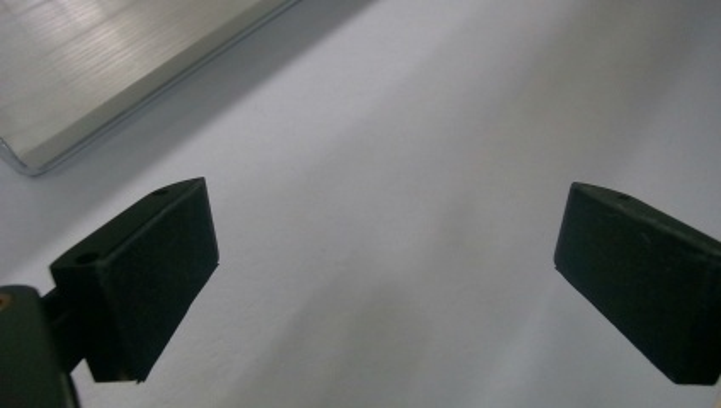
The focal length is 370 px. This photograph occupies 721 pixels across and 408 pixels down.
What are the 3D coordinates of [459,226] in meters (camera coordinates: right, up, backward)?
(0.041, -0.009, -0.152)

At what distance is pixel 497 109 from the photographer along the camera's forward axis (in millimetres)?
184

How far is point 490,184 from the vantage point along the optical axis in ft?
0.531

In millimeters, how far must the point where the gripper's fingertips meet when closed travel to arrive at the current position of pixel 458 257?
48

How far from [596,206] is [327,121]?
0.447 ft

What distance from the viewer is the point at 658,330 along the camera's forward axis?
0.206 feet

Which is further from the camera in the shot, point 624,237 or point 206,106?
point 206,106

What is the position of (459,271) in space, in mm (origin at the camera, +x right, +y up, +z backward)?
(38, -26, -143)

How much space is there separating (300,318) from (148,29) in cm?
19.2

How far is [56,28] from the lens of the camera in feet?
0.723

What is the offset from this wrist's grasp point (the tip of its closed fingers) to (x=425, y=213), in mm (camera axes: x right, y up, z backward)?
(18, -2, -45)

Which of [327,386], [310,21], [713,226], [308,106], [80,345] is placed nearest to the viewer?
[80,345]

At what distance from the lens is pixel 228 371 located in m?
0.129

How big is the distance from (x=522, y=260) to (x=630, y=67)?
13.3 centimetres

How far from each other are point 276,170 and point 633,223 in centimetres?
14.0

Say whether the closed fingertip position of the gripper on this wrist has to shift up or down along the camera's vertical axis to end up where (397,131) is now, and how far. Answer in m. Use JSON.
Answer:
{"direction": "up", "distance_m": 0.037}

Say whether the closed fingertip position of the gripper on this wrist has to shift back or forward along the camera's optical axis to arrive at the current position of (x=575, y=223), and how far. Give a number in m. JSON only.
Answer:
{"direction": "back", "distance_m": 0.031}

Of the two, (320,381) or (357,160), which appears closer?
(320,381)

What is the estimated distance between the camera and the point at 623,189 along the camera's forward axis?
15.6 centimetres

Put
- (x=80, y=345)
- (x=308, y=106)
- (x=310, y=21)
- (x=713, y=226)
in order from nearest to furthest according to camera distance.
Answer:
(x=80, y=345), (x=713, y=226), (x=308, y=106), (x=310, y=21)

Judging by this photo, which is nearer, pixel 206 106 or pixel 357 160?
pixel 357 160

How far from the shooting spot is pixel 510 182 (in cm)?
16.2

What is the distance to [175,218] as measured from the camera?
0.260 feet

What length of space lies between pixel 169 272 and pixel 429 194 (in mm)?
111

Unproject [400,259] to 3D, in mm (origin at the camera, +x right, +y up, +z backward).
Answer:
(16, -22, -147)

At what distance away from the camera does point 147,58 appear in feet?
0.652

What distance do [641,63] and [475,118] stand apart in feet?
0.324
